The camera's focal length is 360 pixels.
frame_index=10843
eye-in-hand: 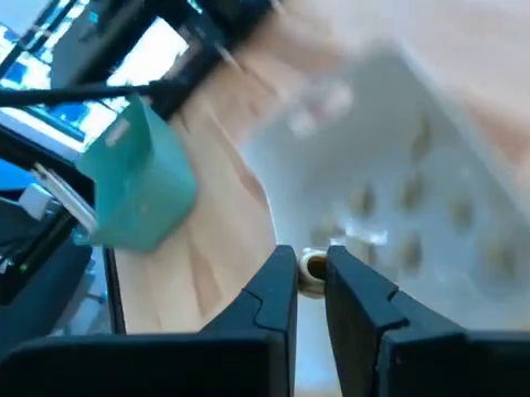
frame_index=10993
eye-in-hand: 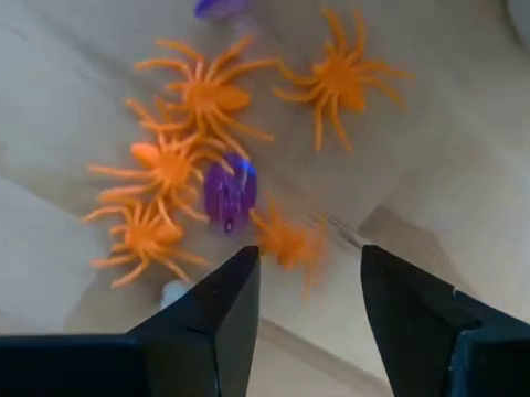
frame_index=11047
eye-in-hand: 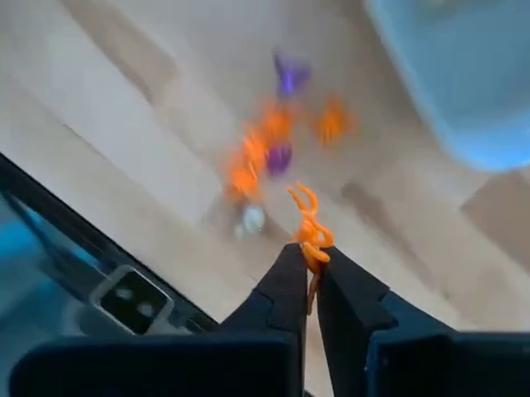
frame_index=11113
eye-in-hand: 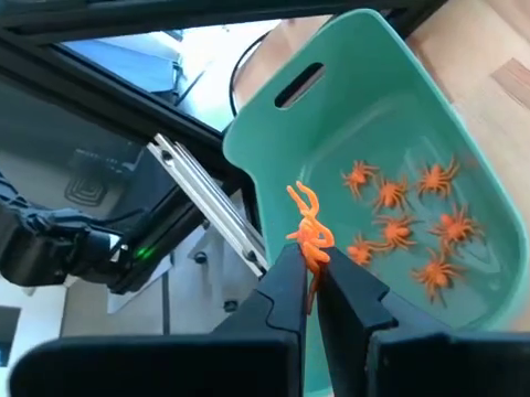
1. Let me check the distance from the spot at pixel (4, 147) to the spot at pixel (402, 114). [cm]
155.1 cm
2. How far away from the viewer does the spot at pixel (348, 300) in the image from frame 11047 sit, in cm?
7.0 cm
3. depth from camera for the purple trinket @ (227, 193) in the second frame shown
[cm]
10.3 cm
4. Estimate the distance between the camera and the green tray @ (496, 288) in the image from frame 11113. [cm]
17.9 cm
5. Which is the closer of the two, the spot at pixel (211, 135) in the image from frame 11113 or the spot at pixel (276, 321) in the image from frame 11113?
the spot at pixel (276, 321) in the image from frame 11113
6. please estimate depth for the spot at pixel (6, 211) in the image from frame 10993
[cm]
10.4 cm
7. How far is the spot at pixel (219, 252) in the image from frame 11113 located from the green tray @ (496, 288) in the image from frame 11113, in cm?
170.5 cm
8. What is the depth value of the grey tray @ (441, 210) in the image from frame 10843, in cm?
24.4 cm
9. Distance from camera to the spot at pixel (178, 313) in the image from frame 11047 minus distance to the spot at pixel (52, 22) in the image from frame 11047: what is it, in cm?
5.2 cm
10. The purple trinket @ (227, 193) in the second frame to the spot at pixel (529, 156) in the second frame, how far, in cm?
9.2 cm
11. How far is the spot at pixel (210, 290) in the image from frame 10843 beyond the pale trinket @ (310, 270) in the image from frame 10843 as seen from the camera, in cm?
25.5 cm
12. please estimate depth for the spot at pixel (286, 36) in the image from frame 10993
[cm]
8.8 cm
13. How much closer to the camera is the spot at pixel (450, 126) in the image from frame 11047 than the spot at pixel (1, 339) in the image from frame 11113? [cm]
288.6 cm
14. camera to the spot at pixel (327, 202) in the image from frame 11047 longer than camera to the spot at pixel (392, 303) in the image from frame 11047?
yes
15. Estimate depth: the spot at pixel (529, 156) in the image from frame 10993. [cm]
10.4 cm
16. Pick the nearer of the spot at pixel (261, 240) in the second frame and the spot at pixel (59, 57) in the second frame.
the spot at pixel (59, 57) in the second frame
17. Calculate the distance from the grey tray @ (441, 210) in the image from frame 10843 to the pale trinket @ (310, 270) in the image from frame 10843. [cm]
18.2 cm
